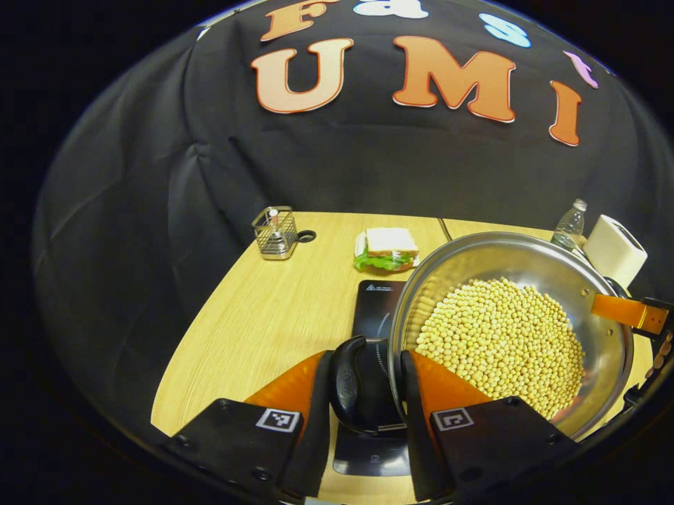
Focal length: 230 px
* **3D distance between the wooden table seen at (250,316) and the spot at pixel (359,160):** 54.1 centimetres
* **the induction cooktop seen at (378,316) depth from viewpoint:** 31.3 centimetres
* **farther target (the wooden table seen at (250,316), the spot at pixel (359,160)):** the spot at pixel (359,160)
